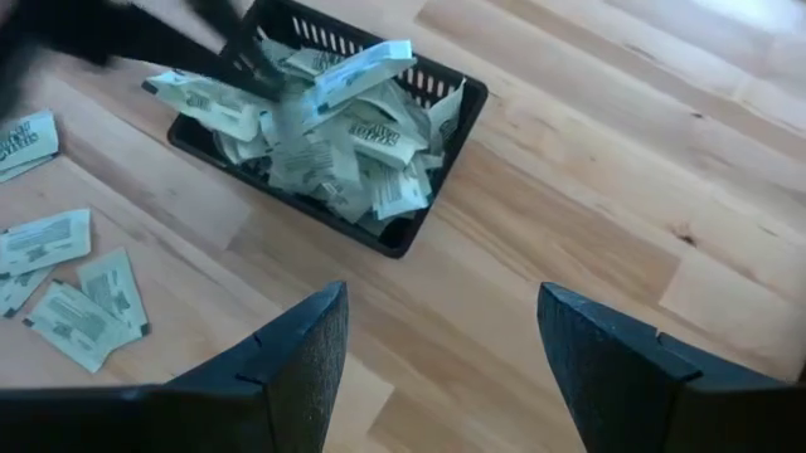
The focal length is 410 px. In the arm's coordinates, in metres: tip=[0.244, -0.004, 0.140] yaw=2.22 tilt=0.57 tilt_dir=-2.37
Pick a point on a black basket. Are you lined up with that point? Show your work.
Black basket: at (437, 180)
Going straight down, the gripper lands at: (448, 306)
Offset right in the picture ≈ -0.005 m
Offset up in the picture ≈ 0.068 m
Picture right, in the arm's axes = (cos(yaw), sin(yaw)) = (cos(2.22), sin(2.22)) = (-0.605, 0.797)
Picture up, in the arm's axes = (-sin(yaw), cos(yaw)) = (-0.797, -0.605)
Move = offset right × picture right + offset up × picture up = -0.005 × (-0.605, 0.797) + 0.068 × (-0.797, -0.605) = (-0.051, -0.045) m
Target = tip + move = (0.244, -0.004) + (-0.051, -0.045) = (0.193, -0.049) m
Distance to move = √((-0.051)² + (-0.045)²) = 0.068 m
Lined up (within 0.02 m)? 0.068 ≥ 0.02, so no
